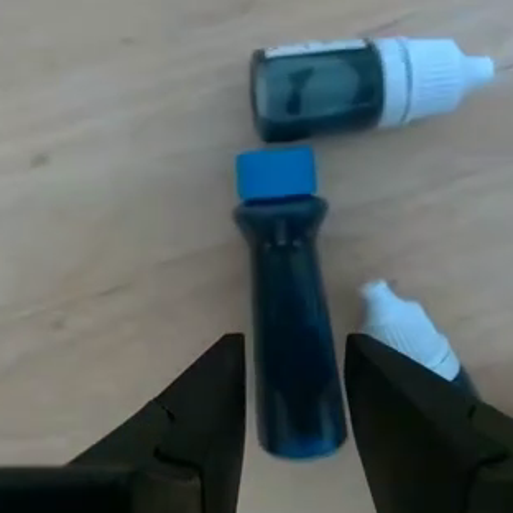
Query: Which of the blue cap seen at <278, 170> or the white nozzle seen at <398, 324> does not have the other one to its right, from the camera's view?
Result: the white nozzle
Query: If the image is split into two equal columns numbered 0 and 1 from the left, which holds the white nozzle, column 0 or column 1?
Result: column 1
